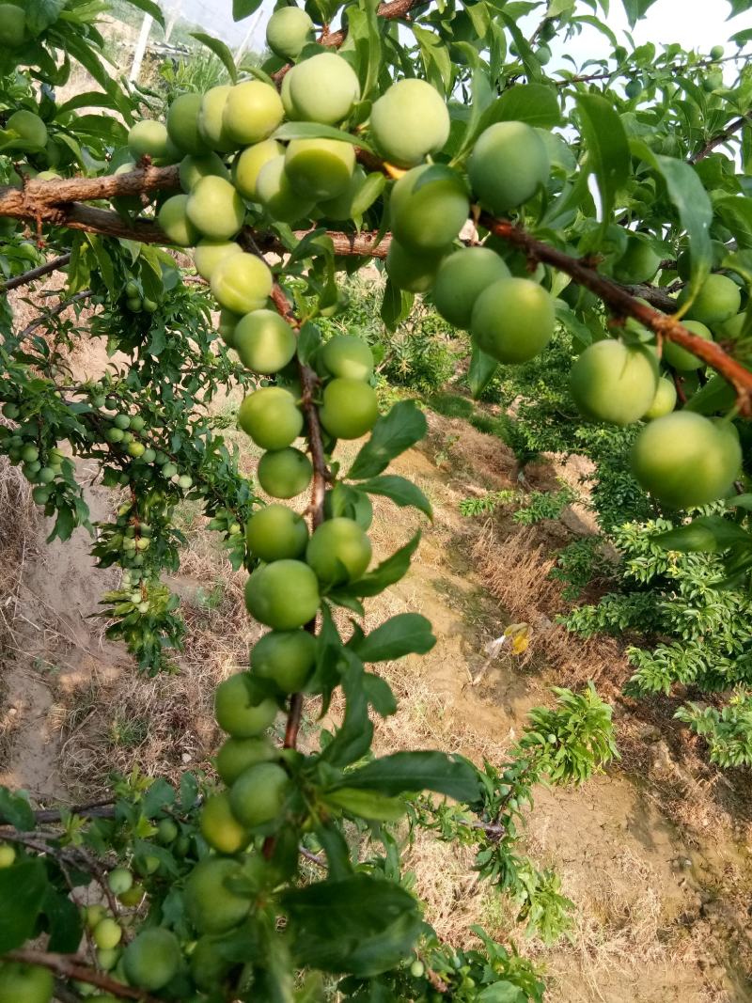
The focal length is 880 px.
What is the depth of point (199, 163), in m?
0.442
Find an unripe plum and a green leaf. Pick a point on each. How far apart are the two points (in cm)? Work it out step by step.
Unripe plum: at (686, 460), depth ≈ 32.5 cm
Green leaf: at (417, 775), depth ≈ 34.8 cm
Difference across the image ≈ 15.7 cm
Depth difference = 34.8 - 32.5 = 2.3 cm
Total distance = sqrt(difference across the image^2 + depth difference^2) = sqrt(15.7^2 + 2.3^2) = 15.9 cm
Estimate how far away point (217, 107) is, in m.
0.409
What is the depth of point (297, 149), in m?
0.369
